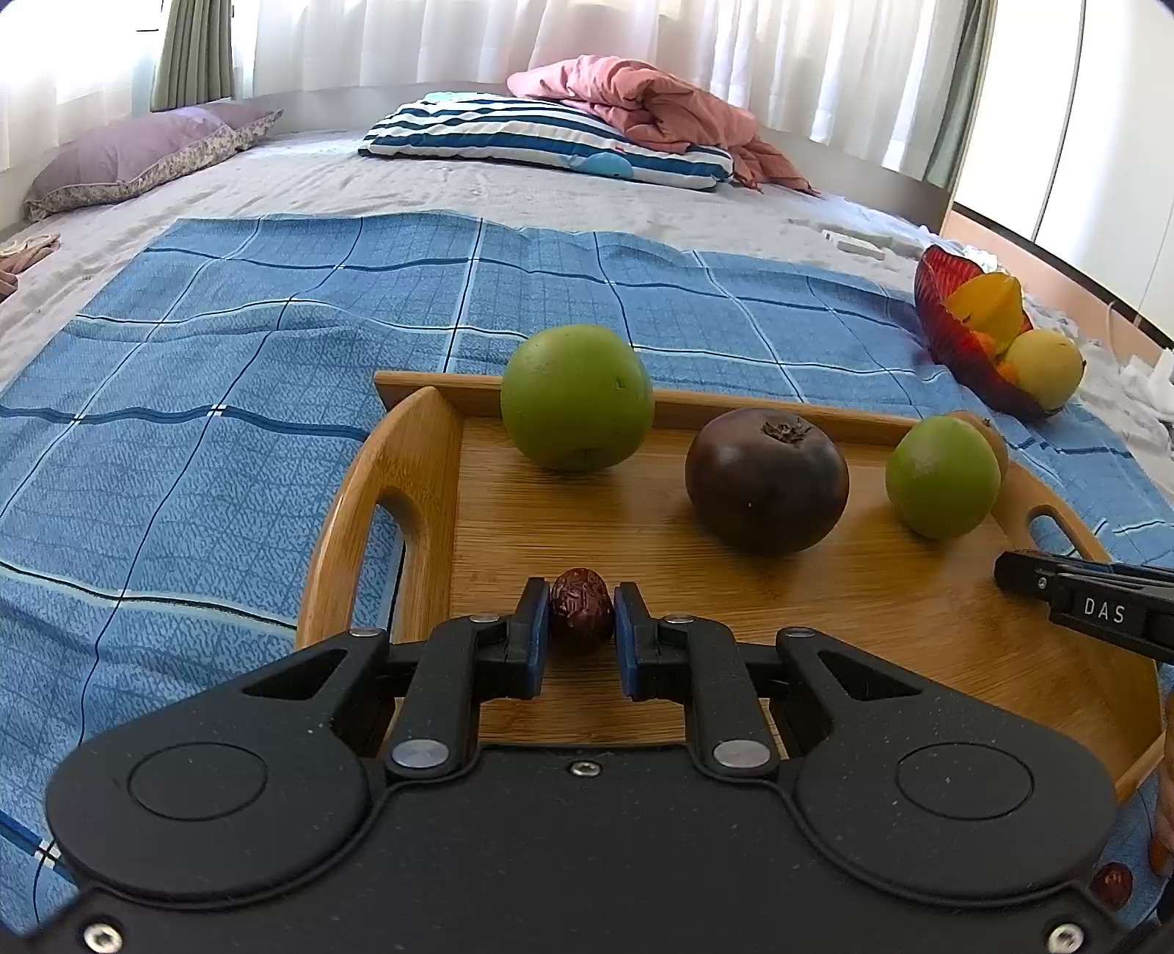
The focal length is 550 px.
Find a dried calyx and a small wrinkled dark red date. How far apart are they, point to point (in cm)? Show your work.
Dried calyx: pixel (785, 429), depth ≈ 19.9 cm
Small wrinkled dark red date: pixel (582, 606), depth ≈ 14.7 cm
Offset in the image plane ≈ 9.3 cm
Depth offset = 19.9 − 14.7 = 5.2 cm
Total distance = √(offset in the image plane² + depth offset²) = √(9.3² + 5.2²) = 10.7 cm
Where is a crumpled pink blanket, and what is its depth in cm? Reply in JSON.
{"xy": [646, 100], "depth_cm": 84.6}
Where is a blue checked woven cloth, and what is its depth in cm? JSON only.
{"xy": [221, 382], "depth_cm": 23.6}
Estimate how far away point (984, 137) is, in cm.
109.8
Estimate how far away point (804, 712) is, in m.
0.076
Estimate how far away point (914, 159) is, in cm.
136.3
